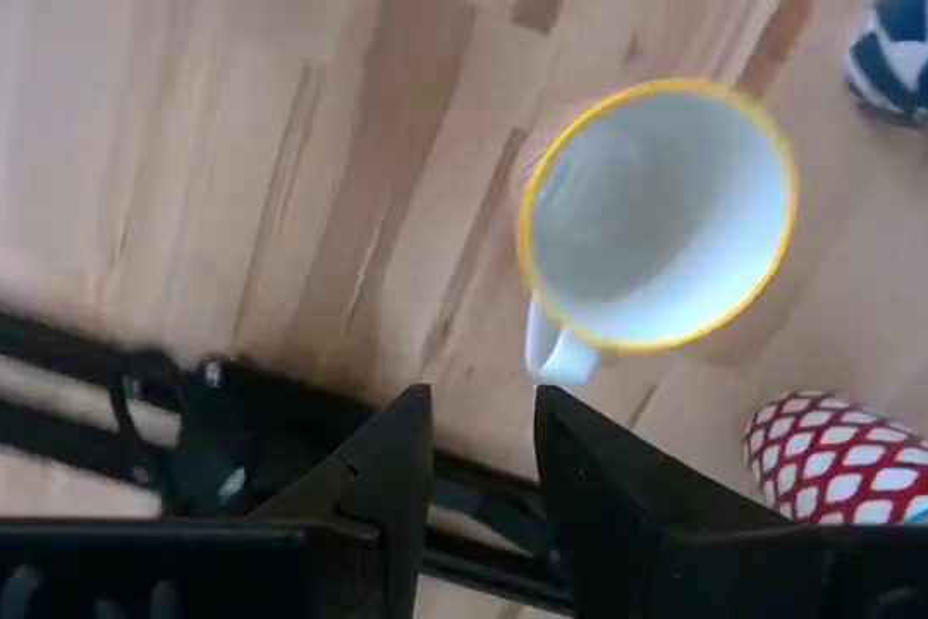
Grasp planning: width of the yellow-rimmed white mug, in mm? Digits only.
87
